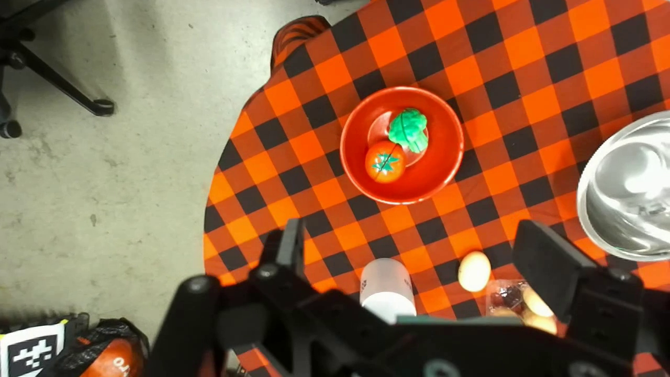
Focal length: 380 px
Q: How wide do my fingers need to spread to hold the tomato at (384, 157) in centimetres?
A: approx. 5.9cm
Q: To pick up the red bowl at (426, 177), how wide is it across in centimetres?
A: approx. 16.7cm
